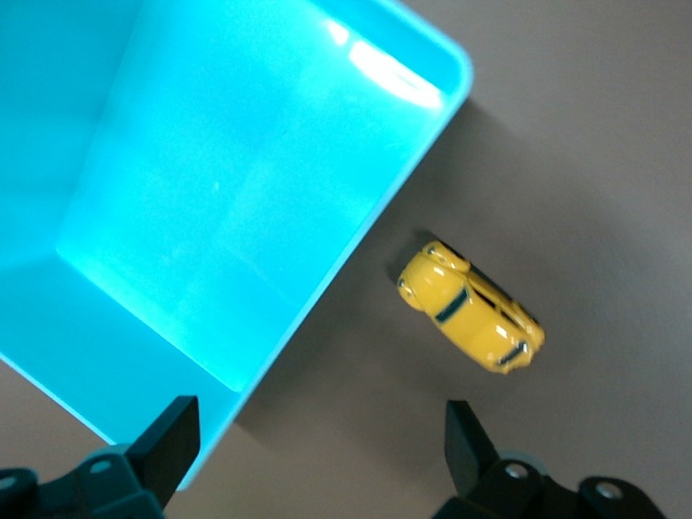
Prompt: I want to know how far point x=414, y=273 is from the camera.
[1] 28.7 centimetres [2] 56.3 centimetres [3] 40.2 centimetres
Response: 1

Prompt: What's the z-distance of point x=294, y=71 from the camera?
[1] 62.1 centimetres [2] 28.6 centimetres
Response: 2

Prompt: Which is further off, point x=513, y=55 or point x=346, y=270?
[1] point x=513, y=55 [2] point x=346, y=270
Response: 2

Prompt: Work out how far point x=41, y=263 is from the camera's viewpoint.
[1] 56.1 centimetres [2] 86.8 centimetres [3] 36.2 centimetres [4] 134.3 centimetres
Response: 3

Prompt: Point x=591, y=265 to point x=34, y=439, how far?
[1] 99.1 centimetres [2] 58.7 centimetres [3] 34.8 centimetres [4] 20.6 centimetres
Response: 2

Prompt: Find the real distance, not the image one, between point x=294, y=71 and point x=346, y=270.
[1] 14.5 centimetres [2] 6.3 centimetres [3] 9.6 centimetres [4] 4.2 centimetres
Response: 1

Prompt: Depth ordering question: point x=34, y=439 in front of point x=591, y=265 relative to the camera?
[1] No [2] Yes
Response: 1

